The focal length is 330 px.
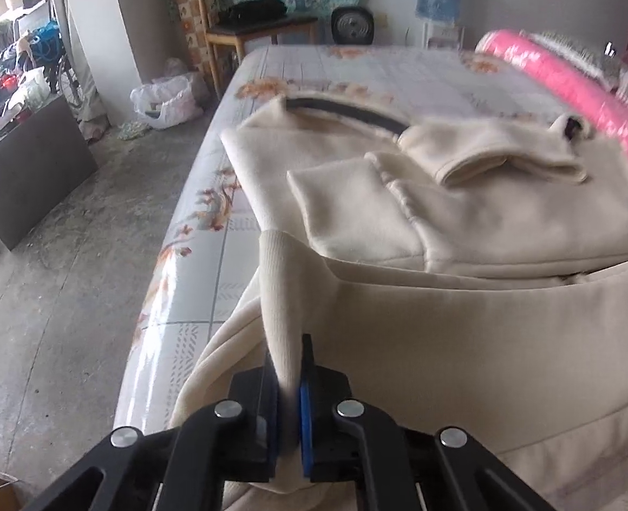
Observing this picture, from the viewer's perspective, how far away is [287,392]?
0.096 meters

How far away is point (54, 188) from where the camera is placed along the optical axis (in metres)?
1.047

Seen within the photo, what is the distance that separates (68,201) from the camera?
1090 mm

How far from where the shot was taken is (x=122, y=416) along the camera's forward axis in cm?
15.8

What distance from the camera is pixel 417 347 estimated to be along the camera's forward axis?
0.147m

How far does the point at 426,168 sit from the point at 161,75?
174.8cm

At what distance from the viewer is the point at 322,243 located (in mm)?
205

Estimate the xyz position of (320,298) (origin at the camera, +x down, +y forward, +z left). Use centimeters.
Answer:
(1.7, 13.6, -0.3)

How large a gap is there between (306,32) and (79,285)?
1.336 m

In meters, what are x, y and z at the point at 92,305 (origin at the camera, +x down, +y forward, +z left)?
(0.138, 0.774, 0.617)

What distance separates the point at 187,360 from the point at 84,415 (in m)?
0.685

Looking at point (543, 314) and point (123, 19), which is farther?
point (123, 19)

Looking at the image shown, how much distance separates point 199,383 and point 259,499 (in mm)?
56

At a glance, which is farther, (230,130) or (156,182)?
(156,182)

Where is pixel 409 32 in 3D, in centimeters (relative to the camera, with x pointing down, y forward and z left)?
(-136.4, 165.6, -60.8)

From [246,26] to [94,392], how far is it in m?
1.382

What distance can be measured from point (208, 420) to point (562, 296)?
19.9 centimetres

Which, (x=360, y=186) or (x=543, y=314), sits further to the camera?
(x=360, y=186)

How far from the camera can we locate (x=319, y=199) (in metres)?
0.233

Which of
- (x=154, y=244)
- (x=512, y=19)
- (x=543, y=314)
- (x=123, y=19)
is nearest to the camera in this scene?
(x=543, y=314)

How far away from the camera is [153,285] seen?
224mm

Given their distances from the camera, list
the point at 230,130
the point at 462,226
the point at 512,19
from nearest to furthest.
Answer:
the point at 462,226, the point at 230,130, the point at 512,19

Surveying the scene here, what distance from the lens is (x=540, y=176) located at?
10.34 inches
